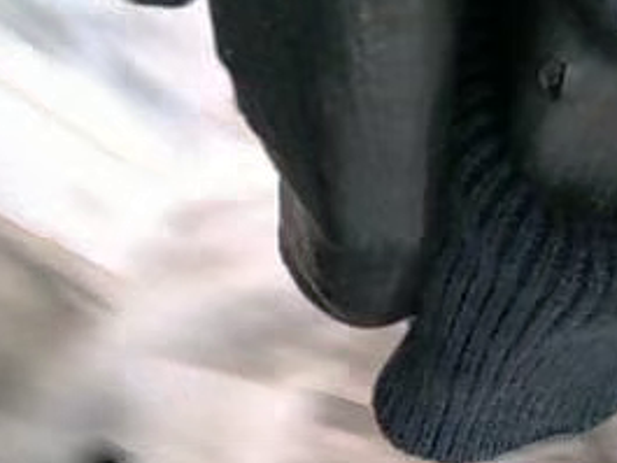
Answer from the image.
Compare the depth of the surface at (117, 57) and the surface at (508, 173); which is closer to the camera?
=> The surface at (508, 173)
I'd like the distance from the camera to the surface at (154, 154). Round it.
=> 0.97 meters
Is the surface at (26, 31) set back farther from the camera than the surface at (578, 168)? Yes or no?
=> Yes
